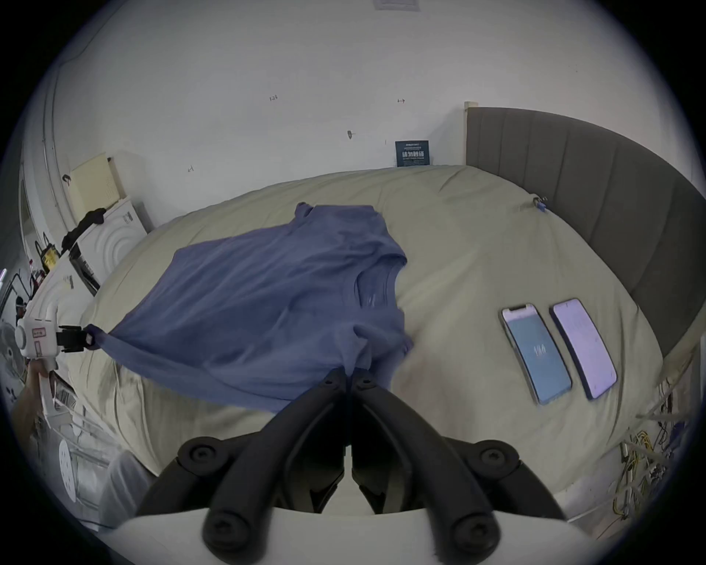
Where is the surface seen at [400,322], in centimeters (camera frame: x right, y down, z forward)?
(5.9, 4.9, 25.4)

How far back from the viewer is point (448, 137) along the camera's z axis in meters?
0.84

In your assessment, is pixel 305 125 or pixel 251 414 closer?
pixel 251 414

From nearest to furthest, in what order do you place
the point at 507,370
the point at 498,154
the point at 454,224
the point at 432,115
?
the point at 507,370
the point at 454,224
the point at 498,154
the point at 432,115

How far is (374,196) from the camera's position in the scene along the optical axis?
0.57 meters

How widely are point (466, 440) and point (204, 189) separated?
1.53 metres

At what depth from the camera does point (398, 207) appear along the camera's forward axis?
49.4 cm

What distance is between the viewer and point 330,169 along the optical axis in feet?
3.23

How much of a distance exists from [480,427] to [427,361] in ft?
0.32

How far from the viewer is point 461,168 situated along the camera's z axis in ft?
2.35

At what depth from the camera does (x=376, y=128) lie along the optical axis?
0.84 m

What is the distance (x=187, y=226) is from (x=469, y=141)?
1.39 metres

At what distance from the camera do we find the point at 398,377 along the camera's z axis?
0.21 m

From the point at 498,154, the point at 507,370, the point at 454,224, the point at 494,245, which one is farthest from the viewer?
the point at 498,154

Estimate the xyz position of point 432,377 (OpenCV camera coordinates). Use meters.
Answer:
(0.087, 0.104, 0.203)

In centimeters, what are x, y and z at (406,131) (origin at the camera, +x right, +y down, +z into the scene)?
(26.3, -75.4, 84.4)

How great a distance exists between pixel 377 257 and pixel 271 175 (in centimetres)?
98.5

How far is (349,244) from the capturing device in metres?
0.35

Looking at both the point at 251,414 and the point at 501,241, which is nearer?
the point at 251,414

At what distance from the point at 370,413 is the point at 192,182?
59.37 inches

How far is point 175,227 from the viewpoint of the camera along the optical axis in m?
0.83

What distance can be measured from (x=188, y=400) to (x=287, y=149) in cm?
110.7
